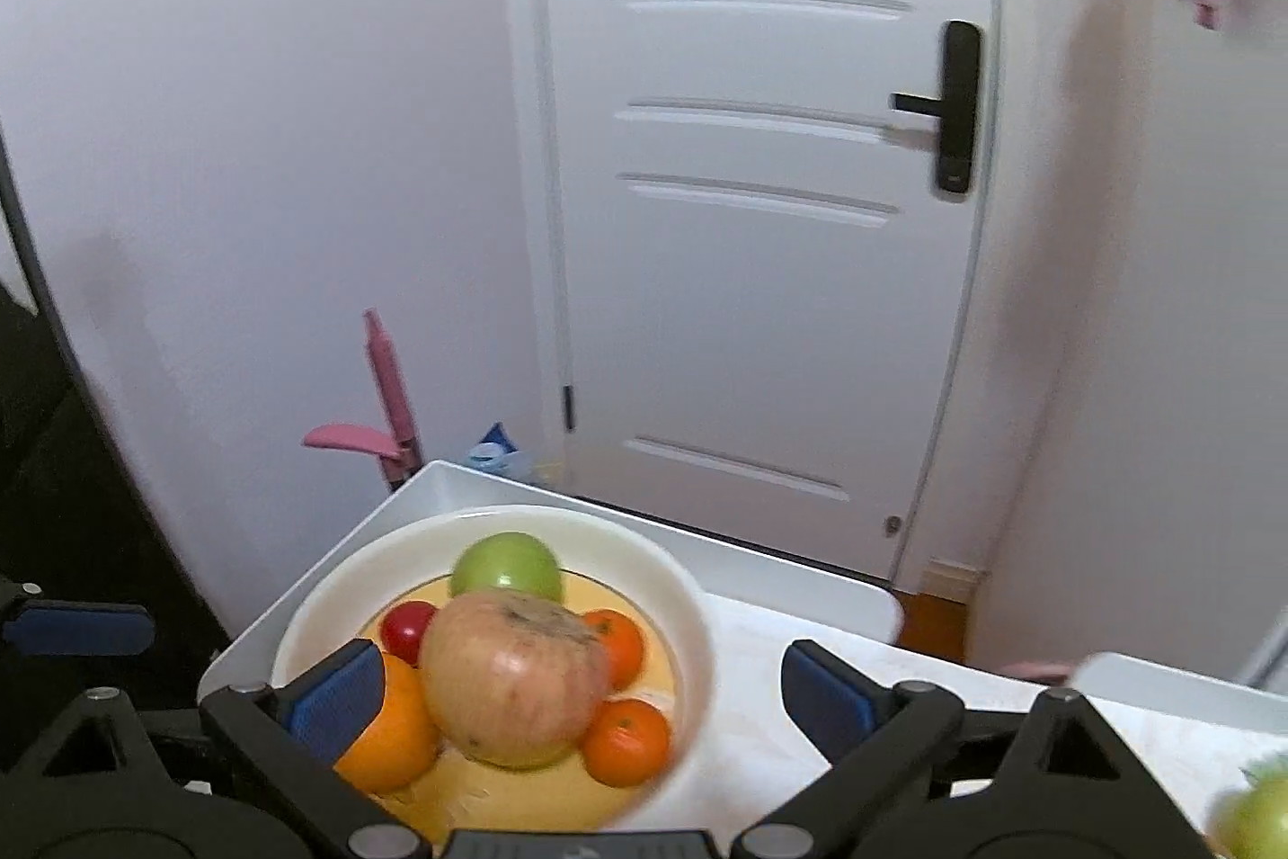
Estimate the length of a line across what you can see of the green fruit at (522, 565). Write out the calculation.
True size ≈ 4.9 cm
Endpoints: (455, 562), (559, 568)
Size in pixels = √((559 - 455)² + (568 - 562)²) = 104 px
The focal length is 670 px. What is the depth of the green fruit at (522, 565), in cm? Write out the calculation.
Depth = focal length × true size / size in pixels = 670 × 4.9 / 104 = 31.6 cm
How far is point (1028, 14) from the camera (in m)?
0.62
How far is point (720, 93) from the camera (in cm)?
94.7
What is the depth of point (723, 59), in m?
0.91
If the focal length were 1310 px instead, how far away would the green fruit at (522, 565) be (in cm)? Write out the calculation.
Depth = focal length × true size / size in pixels = 1310 × 4.9 / 104 = 61.7 cm
